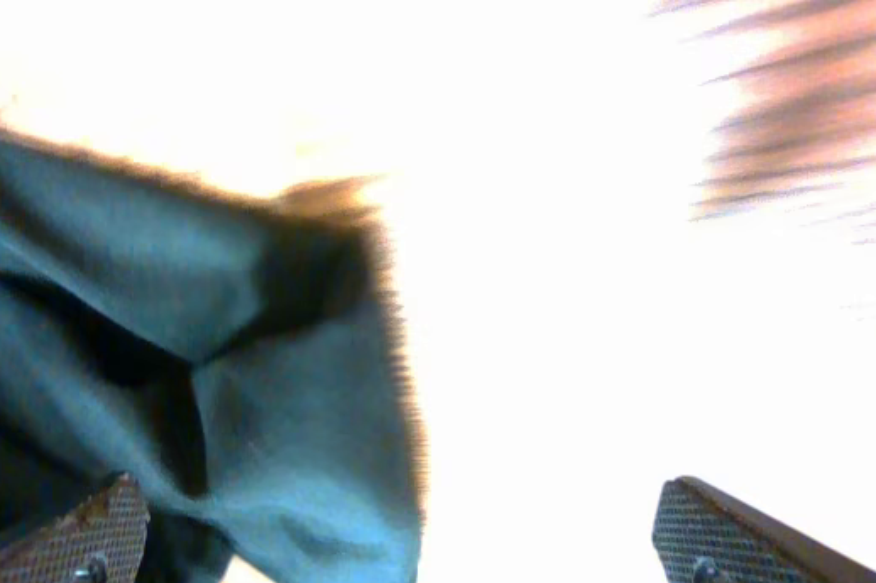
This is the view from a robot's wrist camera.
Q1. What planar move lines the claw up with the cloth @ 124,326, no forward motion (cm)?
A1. left 7.5 cm, then up 0.3 cm

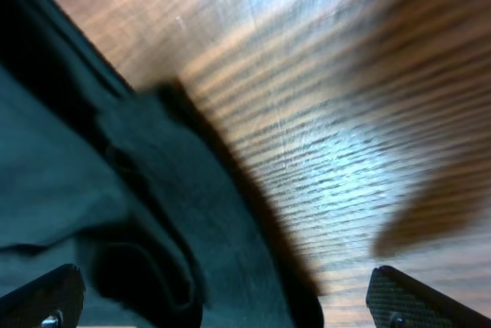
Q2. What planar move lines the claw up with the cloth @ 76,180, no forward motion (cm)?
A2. left 6.0 cm, then up 1.6 cm

